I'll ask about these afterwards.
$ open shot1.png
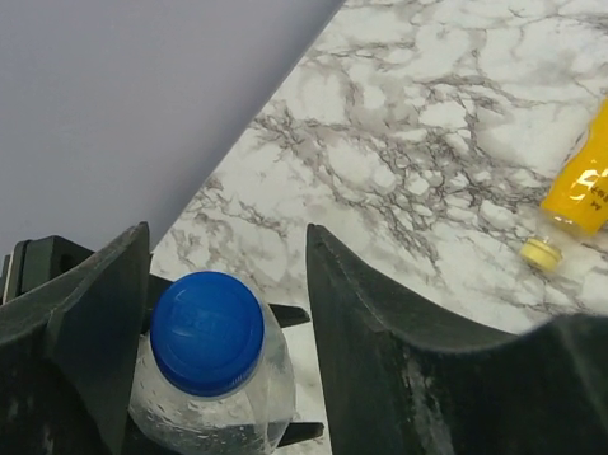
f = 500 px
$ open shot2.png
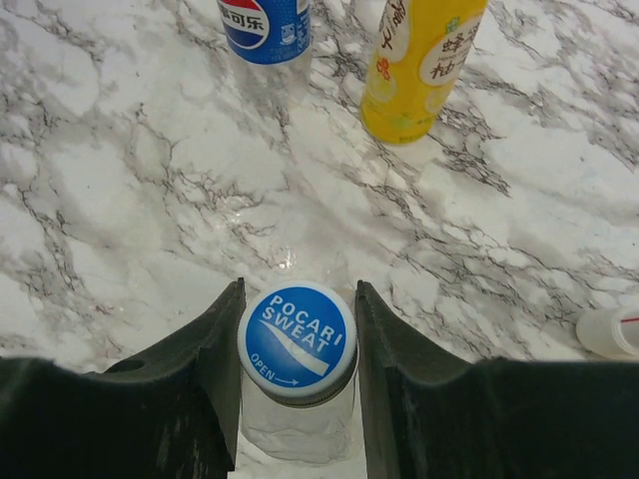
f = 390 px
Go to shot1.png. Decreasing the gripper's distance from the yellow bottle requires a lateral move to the right.
